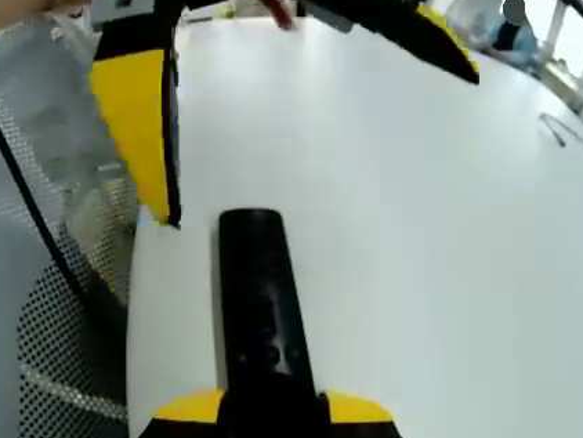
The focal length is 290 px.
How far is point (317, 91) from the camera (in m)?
0.280
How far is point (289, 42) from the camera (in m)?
0.390
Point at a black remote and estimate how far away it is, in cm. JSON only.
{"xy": [274, 406], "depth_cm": 10.2}
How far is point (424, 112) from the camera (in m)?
0.271
